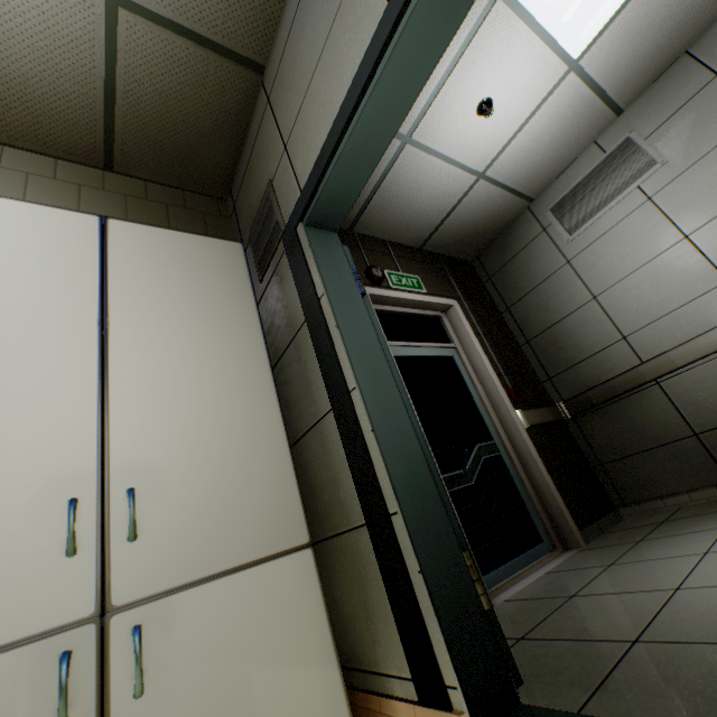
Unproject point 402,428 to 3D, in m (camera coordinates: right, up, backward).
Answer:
(0.18, -0.28, -1.45)

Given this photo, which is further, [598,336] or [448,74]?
[598,336]

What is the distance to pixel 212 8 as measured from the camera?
6.37 feet

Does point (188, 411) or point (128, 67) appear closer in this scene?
point (188, 411)

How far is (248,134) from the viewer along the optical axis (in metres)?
2.52

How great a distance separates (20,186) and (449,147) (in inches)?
122

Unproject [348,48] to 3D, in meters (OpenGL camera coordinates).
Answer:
(-0.04, 1.29, -1.49)

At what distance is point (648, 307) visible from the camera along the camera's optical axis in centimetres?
326

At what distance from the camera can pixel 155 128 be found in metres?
2.34

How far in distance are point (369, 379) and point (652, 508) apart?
11.0 ft

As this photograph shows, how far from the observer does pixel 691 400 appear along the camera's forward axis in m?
3.02

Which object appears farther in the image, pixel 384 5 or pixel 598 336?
pixel 598 336

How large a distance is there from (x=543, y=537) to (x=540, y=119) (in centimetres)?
361

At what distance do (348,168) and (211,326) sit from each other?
945 millimetres

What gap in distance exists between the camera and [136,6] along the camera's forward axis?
186 cm

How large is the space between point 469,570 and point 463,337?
2.82m

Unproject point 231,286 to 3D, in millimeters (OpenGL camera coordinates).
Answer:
(-602, 342, -1696)

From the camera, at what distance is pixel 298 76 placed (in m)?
1.88

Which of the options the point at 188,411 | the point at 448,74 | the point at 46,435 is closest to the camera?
the point at 46,435

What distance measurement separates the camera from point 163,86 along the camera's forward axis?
2168 mm

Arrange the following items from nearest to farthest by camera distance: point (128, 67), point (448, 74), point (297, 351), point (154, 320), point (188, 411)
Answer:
point (188, 411)
point (154, 320)
point (297, 351)
point (128, 67)
point (448, 74)

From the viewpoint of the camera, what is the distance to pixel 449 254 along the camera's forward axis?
177 inches

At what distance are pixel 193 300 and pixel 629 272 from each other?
3.78 meters
